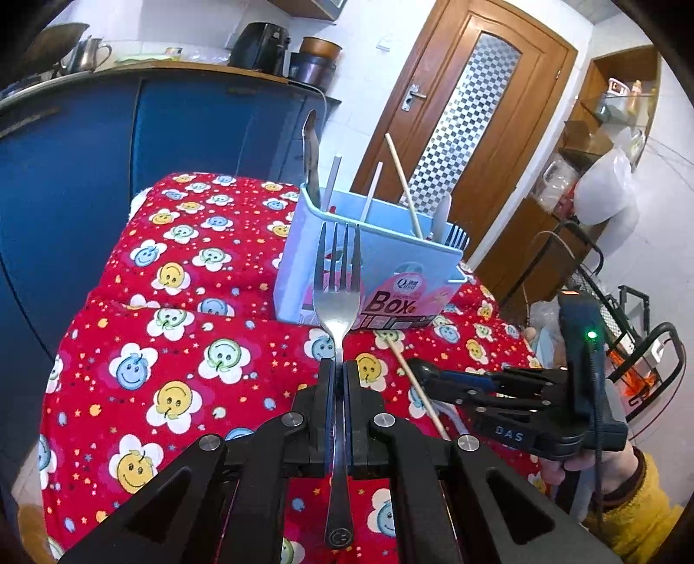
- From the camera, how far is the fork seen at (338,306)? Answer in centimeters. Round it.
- 14cm
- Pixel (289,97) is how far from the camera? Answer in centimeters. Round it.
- 85cm
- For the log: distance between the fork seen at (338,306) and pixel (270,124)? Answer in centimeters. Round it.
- 105cm
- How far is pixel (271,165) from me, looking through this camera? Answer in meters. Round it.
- 1.10m
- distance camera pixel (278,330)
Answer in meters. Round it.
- 0.22m
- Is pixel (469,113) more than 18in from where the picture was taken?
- Yes
